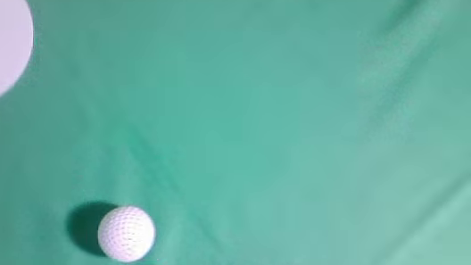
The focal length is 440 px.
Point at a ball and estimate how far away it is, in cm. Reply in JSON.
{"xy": [127, 229], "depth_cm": 31.1}
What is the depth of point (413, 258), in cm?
35.5
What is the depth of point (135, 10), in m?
0.380
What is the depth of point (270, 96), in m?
0.373
